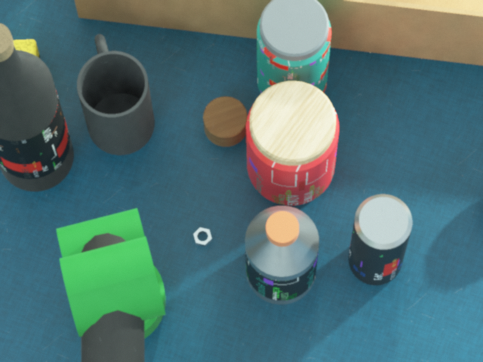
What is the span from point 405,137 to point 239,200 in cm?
18.0

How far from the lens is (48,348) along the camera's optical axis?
1.748m

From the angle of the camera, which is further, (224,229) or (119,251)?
(224,229)

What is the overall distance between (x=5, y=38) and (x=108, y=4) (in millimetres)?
304

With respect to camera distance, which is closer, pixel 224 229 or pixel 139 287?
pixel 139 287

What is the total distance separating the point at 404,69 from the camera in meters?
1.836

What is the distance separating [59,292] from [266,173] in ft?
0.787

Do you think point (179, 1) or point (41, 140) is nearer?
point (41, 140)

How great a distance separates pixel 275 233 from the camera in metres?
1.629

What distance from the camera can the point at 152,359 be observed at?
5.719 ft

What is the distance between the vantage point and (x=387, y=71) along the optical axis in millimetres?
1836

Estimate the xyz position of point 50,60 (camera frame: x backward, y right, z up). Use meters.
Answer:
(-1.844, -0.195, 0.123)

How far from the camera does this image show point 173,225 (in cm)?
178.6

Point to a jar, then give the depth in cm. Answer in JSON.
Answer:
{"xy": [291, 142], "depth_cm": 167.4}

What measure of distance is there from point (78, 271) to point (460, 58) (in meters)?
0.538

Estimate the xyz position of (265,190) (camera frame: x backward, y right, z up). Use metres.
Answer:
(-1.766, 0.023, -0.009)

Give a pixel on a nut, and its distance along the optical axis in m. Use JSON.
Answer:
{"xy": [201, 231], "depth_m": 1.778}

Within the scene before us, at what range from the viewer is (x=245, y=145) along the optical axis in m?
1.812

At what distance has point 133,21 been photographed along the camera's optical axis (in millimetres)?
1849
